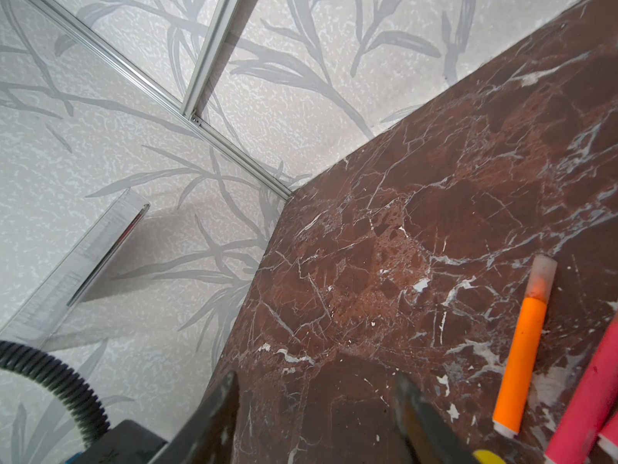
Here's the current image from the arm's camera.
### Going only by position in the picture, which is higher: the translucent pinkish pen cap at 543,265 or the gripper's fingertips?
The translucent pinkish pen cap at 543,265

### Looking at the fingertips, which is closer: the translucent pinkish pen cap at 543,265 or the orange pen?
The orange pen

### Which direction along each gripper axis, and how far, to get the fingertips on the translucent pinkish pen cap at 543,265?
19.6 cm right, 3.2 cm down, 11.9 cm forward

